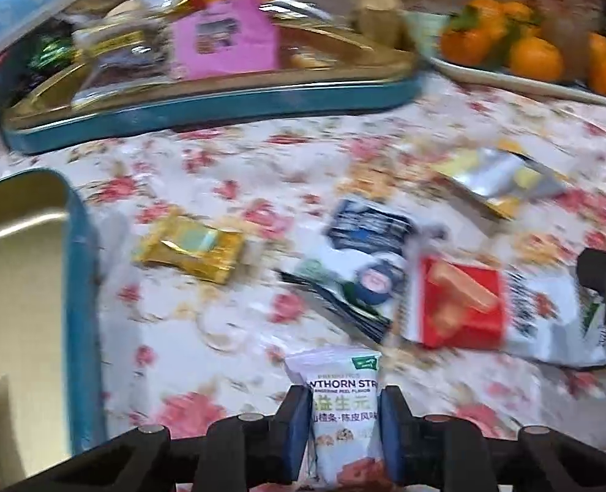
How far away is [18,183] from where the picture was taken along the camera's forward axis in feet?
0.698

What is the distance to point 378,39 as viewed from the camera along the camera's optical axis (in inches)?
11.31

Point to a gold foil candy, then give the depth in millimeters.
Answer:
[191,246], 200 millimeters

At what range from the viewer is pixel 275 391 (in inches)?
6.63

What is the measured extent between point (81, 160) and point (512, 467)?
278mm

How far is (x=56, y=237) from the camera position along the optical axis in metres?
0.222

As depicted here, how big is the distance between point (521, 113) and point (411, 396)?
0.213 m

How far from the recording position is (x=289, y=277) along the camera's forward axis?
0.194m

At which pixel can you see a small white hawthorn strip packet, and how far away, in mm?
[344,413], 135 mm

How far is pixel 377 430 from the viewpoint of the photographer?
12.9 cm

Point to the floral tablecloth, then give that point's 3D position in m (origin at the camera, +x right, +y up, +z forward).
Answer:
(234,186), at (-0.036, 0.032, 0.240)

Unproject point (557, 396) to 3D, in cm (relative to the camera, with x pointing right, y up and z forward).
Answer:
(10.3, -6.0, 15.7)

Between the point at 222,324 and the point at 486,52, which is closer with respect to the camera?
the point at 222,324

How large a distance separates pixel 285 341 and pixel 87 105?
0.194m

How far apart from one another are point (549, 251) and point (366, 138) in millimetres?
117

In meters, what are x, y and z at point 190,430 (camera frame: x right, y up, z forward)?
(-0.044, -0.068, 0.159)

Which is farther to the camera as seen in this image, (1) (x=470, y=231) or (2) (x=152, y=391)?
(1) (x=470, y=231)

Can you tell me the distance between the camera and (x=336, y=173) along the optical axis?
24.2 cm

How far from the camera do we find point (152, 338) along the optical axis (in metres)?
0.186

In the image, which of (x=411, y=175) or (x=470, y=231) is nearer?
(x=470, y=231)
